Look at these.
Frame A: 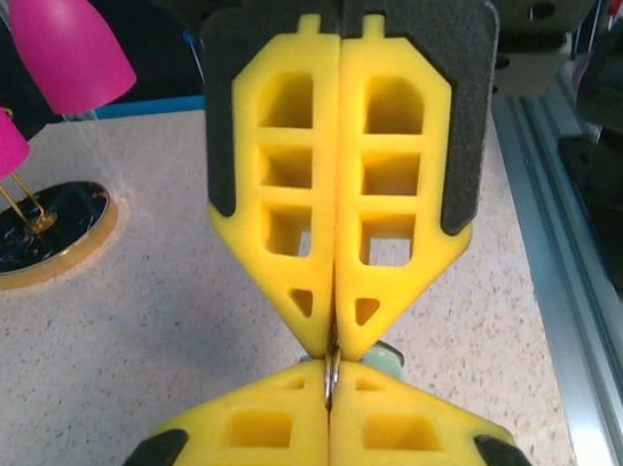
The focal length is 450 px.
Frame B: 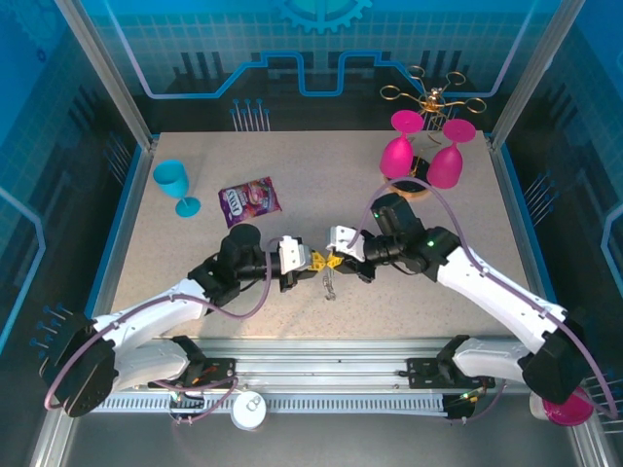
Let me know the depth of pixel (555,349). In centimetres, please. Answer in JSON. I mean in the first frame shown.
{"value_cm": 30.5}

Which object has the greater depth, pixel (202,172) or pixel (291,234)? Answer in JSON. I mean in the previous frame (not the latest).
{"value": "pixel (202,172)"}

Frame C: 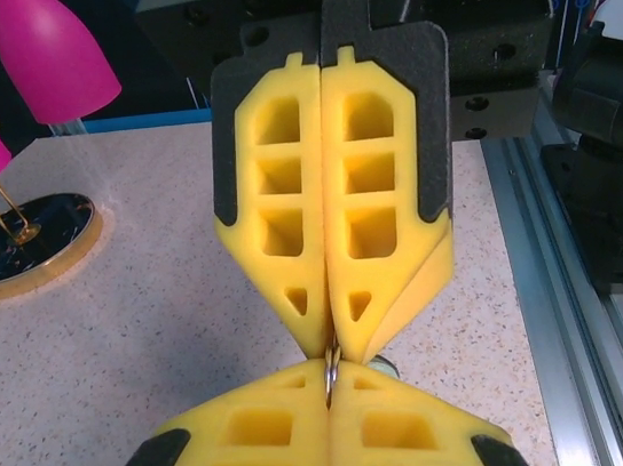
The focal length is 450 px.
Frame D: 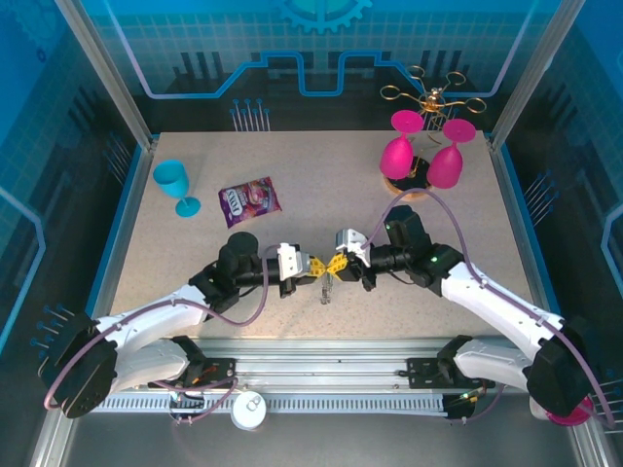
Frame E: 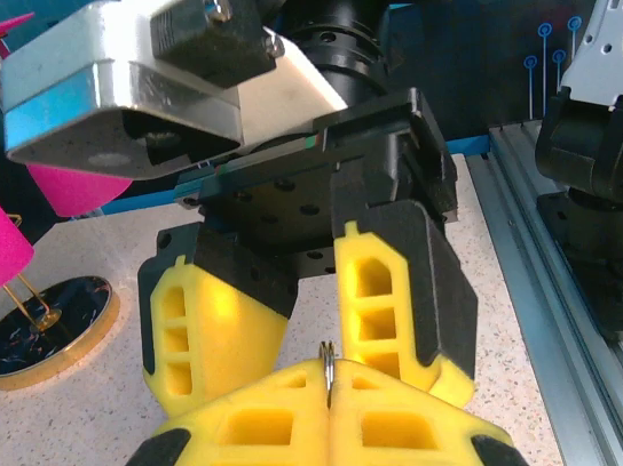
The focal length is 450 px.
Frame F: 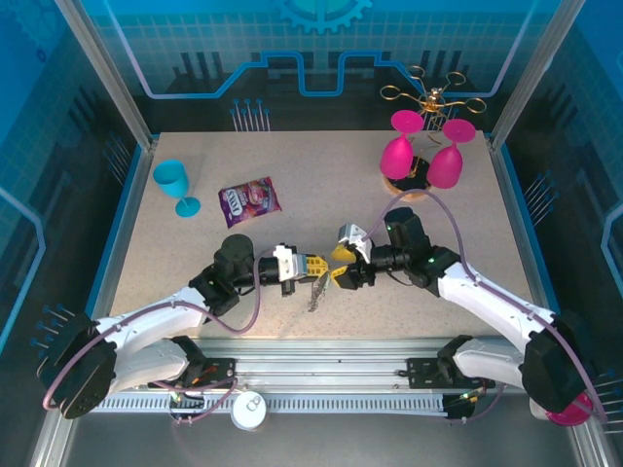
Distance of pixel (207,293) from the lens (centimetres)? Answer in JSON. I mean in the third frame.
{"value_cm": 40.2}

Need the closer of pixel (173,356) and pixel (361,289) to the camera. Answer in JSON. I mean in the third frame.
{"value": "pixel (361,289)"}

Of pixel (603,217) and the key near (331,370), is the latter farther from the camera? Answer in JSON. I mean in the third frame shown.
{"value": false}

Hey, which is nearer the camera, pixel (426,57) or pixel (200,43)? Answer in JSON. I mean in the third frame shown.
{"value": "pixel (426,57)"}

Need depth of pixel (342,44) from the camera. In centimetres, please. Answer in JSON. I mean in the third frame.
{"value_cm": 9.1}

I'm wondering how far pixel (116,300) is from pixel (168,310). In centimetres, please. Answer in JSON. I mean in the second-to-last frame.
{"value_cm": 43.0}

